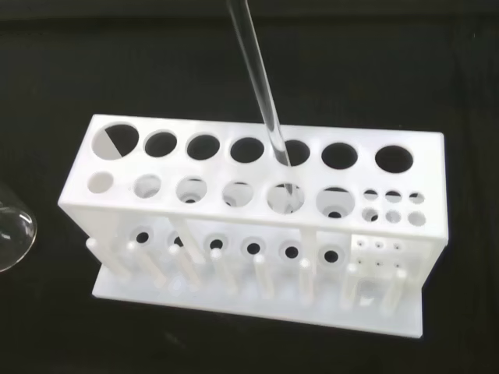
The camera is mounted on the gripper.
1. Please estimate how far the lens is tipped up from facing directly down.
31°
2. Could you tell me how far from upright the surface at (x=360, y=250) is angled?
85°
